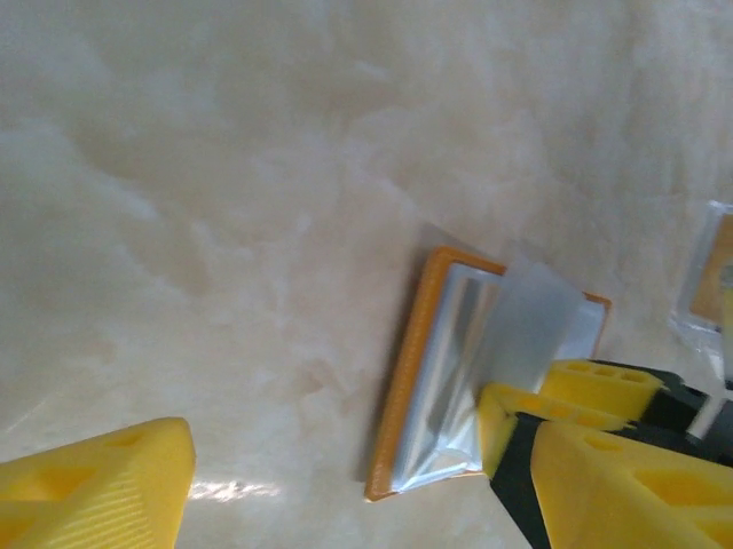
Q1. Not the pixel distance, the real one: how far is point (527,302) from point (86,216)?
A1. 18 centimetres

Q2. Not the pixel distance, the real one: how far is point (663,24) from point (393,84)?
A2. 21 centimetres

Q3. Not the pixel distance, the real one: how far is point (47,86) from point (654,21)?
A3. 30 centimetres

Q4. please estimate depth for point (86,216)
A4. 11 centimetres

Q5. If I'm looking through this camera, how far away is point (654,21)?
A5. 25 centimetres

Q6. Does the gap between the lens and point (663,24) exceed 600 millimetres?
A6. no

